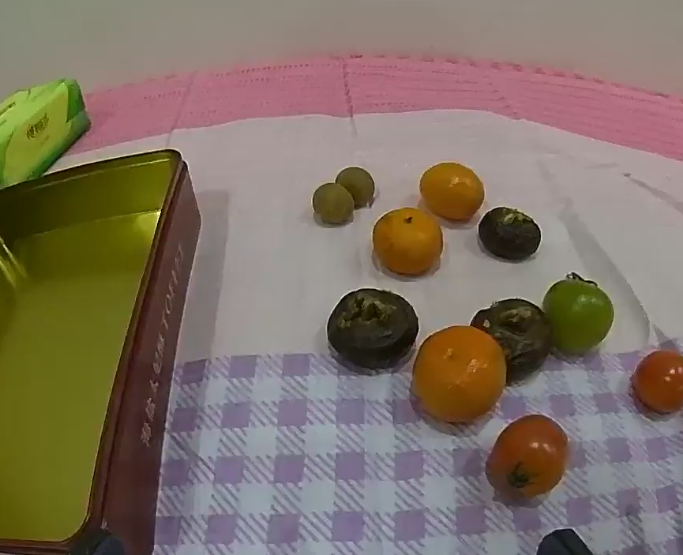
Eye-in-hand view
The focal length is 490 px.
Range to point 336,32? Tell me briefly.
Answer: Estimated at 47.6 cm.
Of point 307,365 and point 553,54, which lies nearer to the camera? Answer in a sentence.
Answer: It's point 307,365.
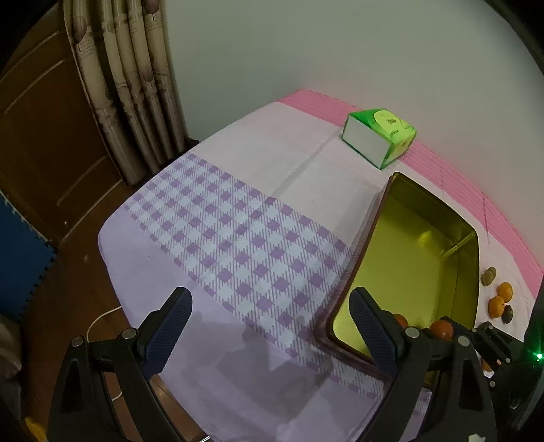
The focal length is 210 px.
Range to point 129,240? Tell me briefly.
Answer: Estimated at 22.2 cm.
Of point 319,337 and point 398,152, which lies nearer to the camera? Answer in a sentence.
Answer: It's point 319,337.
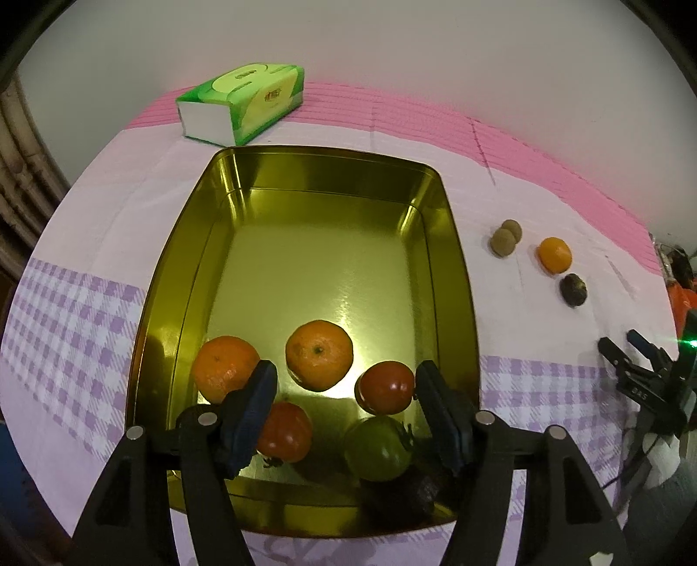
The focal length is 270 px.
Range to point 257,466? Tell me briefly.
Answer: Estimated at 12.8 cm.
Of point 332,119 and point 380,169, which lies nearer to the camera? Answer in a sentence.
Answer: It's point 380,169.
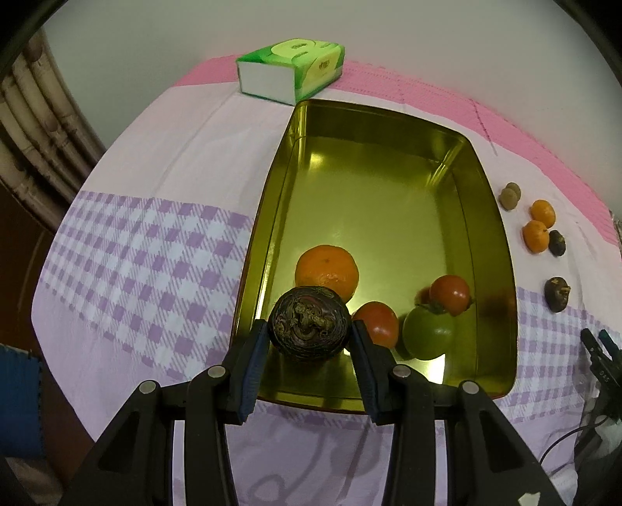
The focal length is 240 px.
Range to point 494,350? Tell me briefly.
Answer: Estimated at 12.6 cm.
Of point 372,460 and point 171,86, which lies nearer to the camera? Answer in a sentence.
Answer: It's point 372,460.
